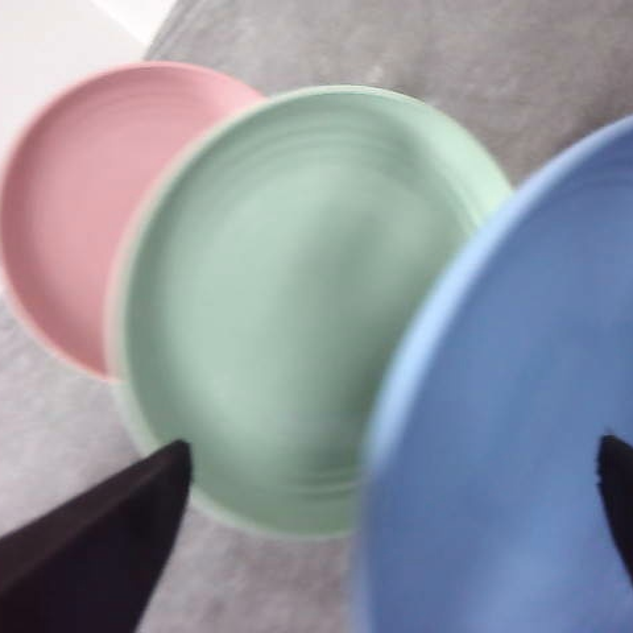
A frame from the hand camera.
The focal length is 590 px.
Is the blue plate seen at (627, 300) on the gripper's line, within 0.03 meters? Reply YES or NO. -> NO
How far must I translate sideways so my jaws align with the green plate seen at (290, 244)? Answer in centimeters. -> left: 4.6 centimeters
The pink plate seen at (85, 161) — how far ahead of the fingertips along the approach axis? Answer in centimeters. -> 26.3 centimeters
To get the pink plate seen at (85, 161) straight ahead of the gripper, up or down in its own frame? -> up
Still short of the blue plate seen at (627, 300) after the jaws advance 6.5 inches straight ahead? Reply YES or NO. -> NO
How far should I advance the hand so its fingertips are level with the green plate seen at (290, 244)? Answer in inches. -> 5.9 inches
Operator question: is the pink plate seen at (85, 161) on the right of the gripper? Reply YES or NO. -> NO
